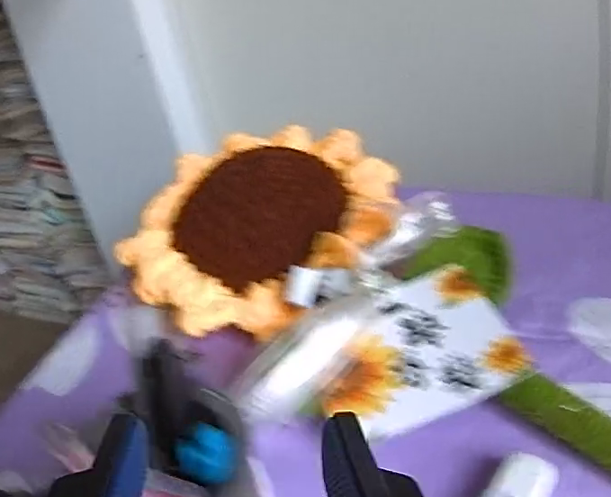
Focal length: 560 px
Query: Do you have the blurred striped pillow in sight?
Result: No
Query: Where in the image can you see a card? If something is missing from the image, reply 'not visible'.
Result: (431, 361)
